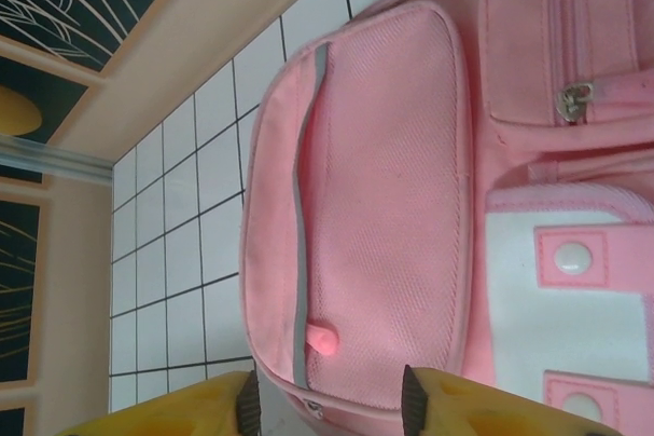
> Judging by the photo, is the pink strap at 612,257 more to the left or more to the right than the backpack at 456,200?
right
> Moving forward 30cm, would the gripper's fingertips stop short of the backpack at 456,200?
no
